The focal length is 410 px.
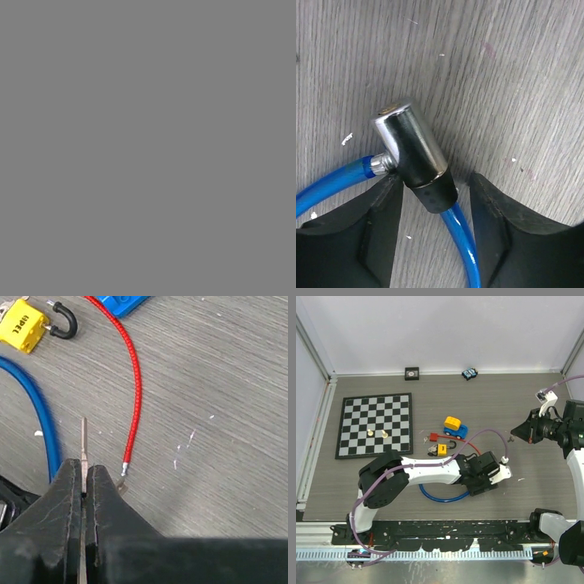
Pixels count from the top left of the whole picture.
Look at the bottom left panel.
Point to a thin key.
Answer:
[85, 443]

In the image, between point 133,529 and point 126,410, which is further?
point 126,410

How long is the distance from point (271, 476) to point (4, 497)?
0.676 ft

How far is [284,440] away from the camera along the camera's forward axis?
0.34 m

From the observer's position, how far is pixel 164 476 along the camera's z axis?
0.36 metres

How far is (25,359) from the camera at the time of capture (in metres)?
0.42

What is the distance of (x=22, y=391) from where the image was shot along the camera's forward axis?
0.42 metres

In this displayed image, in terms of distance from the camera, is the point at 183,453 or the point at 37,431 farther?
the point at 37,431

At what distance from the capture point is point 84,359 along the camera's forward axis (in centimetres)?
39.9

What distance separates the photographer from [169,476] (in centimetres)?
35.8

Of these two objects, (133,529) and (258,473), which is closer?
(133,529)

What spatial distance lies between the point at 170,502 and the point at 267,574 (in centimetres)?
32.4

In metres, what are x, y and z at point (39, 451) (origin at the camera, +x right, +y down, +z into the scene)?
(-0.106, 0.012, 0.401)

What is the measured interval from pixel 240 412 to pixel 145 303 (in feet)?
0.46

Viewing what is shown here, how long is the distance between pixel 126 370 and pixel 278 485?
0.542 feet

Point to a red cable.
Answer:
[138,376]

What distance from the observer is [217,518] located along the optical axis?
34.2 centimetres

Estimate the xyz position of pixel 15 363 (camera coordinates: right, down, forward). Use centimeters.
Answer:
(-14.0, -8.2, 42.4)

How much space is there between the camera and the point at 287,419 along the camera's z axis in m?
0.34

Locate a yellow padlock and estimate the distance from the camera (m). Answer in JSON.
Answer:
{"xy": [23, 323], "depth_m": 0.396}
